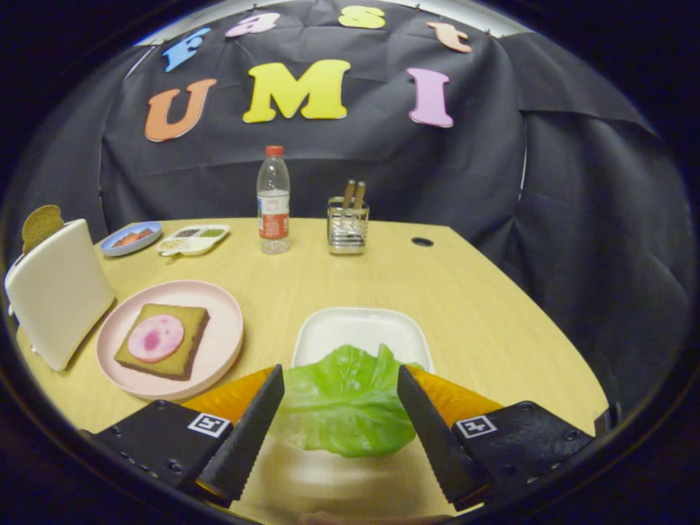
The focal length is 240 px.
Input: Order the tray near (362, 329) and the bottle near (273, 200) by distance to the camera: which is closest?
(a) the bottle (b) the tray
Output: b
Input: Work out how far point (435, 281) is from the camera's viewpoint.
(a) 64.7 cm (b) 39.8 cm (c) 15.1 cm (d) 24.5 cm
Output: b
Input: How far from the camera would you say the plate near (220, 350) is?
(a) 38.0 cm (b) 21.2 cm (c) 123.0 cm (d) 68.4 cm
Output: b
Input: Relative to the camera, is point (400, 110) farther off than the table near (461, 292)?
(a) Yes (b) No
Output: a
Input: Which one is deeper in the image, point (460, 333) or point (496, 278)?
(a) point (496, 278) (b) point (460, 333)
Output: a
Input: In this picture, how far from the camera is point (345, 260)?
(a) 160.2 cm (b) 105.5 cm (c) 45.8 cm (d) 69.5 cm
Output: c
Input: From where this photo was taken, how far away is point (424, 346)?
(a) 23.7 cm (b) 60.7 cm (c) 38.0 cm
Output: a
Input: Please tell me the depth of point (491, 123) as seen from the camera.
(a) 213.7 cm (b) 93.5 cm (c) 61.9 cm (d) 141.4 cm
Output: c
